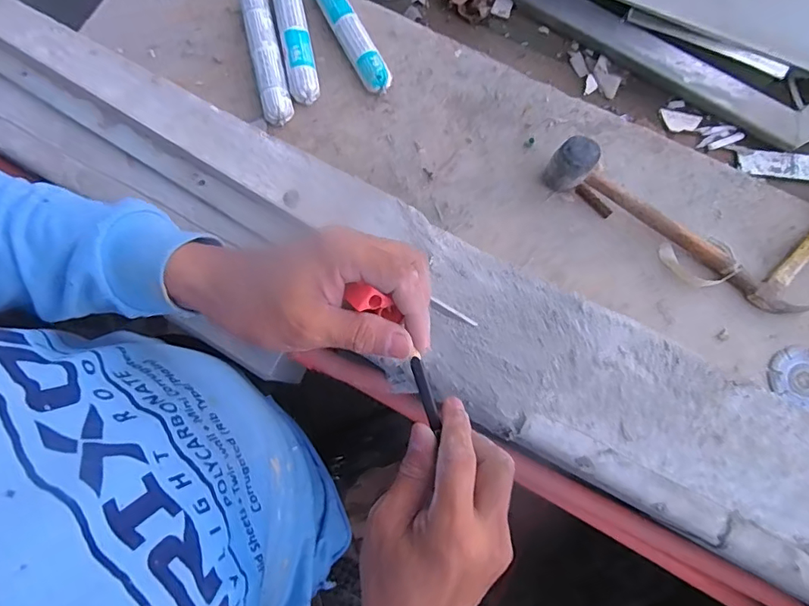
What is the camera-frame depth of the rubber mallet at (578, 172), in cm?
75.5
